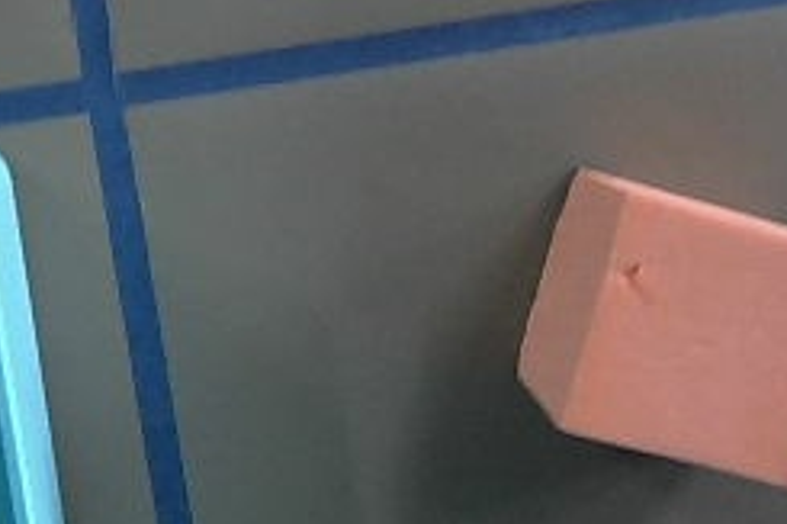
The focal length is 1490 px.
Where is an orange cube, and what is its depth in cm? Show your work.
Pixel: (695, 329)
Opposite edges: (655, 453), (725, 205)
Size in pixels = √((725 − 655)² + (453 − 205)²) = 258 px
Actual size ≈ 6.2 cm
Distance from the camera = focal length × actual size / size in pixels = 1490 × 6.2 / 258 = 35.8 cm
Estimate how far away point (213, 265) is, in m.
0.42
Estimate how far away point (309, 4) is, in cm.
41.2
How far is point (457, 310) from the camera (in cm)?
42.1
